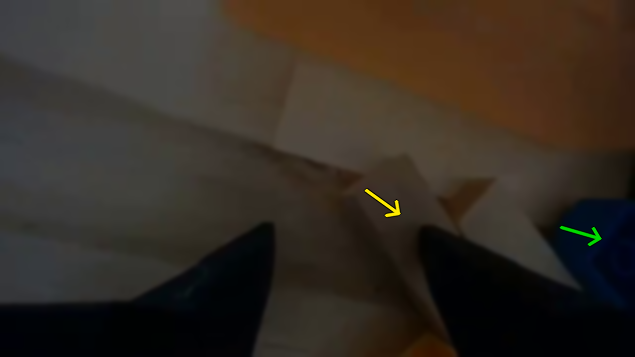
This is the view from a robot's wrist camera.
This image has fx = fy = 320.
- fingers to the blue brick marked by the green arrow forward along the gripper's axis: 0.010 m
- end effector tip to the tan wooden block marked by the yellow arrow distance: 0.017 m
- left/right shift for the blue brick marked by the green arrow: 0.095 m to the right
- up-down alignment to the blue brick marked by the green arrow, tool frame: 0.008 m down
